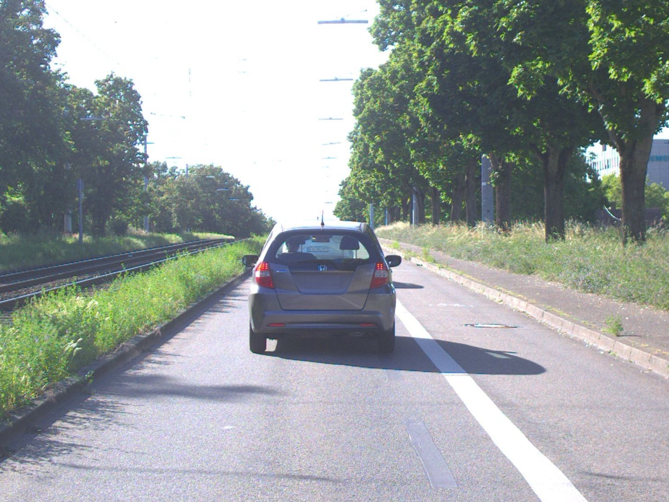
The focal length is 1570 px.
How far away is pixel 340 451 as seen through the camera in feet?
33.6

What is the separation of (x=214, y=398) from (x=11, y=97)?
55685mm

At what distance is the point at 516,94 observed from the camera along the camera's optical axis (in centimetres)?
4209

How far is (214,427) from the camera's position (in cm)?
1129

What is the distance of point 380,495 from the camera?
28.2 feet

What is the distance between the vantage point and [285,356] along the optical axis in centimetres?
1725

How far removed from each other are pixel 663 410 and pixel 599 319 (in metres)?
9.11

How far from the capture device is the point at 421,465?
964cm

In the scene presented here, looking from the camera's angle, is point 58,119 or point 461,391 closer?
point 461,391

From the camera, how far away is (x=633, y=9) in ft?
70.2

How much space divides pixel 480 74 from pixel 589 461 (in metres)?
34.0

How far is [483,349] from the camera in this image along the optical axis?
18.3 metres

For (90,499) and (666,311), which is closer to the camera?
(90,499)

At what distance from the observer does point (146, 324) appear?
60.5 feet

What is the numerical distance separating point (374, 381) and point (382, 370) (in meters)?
1.19

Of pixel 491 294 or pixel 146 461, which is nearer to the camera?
pixel 146 461

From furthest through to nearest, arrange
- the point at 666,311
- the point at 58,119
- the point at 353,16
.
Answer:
1. the point at 58,119
2. the point at 353,16
3. the point at 666,311

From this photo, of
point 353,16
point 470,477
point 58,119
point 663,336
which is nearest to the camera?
point 470,477

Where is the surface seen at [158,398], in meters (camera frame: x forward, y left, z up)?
(13.06, 1.47, -1.22)

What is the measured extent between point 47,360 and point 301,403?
208 centimetres

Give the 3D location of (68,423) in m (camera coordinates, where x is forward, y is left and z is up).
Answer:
(11.48, 1.95, -1.25)

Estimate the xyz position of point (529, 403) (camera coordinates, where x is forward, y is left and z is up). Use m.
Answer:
(13.00, -1.62, -1.26)

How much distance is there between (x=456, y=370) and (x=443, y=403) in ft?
9.34
